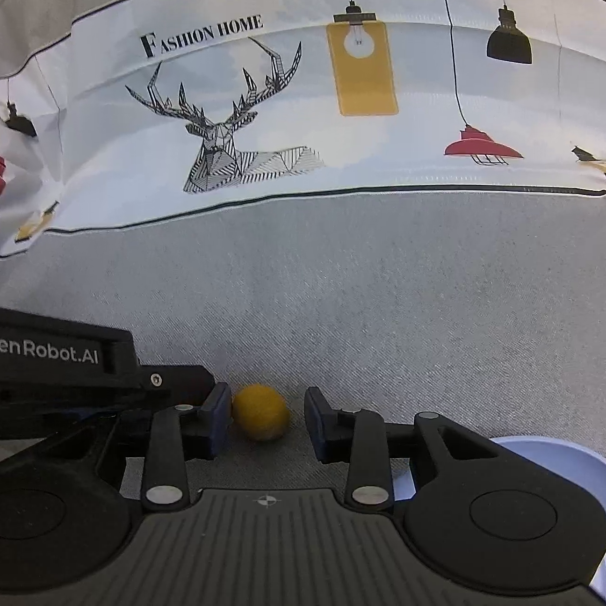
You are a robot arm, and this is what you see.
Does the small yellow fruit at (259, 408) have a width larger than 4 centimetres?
No.
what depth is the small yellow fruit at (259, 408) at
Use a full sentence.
The small yellow fruit at (259, 408) appears at a camera distance of 15.0 centimetres.
